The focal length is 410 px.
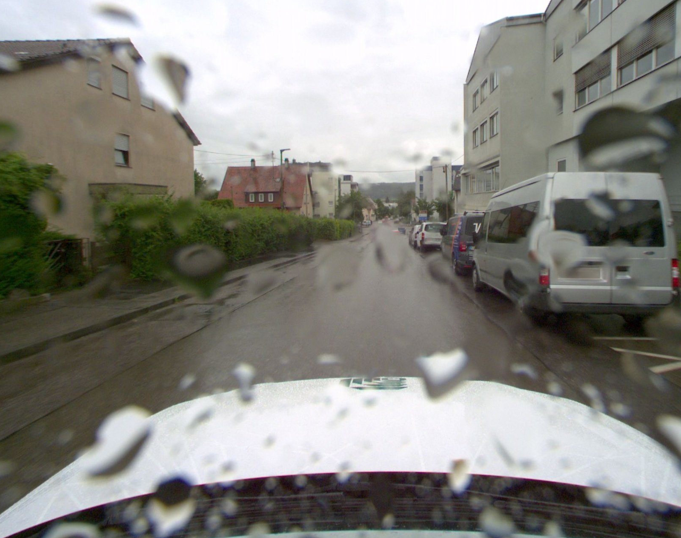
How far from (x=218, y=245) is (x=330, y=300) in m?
8.10

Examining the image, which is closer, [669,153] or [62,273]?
[62,273]

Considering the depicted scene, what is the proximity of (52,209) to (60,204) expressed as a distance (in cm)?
16

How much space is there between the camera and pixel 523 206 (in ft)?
18.3

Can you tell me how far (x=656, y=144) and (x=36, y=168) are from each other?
24.9 metres

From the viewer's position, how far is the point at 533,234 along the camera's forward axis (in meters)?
5.66

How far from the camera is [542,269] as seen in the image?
5.28 metres

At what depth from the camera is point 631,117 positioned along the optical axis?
15800mm

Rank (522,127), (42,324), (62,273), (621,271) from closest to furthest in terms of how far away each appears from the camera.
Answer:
1. (621,271)
2. (42,324)
3. (62,273)
4. (522,127)

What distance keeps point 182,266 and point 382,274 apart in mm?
6178

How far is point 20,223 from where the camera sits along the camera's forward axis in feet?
24.6

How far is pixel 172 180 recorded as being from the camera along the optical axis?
2047 centimetres

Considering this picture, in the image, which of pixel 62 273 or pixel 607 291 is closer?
pixel 607 291

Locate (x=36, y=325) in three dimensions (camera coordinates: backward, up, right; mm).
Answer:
(-6546, -779, -4452)

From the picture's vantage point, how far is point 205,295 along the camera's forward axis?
393 inches

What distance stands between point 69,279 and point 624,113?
20.0 meters

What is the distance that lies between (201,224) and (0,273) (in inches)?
268

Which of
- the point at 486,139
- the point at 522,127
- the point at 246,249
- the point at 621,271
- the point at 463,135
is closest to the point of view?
the point at 621,271

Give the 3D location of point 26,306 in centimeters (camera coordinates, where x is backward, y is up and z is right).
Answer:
(-789, -61, -557)

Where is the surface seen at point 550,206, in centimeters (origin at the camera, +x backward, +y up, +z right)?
(-559, 88, 298)

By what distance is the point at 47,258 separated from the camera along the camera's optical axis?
811 centimetres

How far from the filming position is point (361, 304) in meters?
8.20

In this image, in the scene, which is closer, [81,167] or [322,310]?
[322,310]
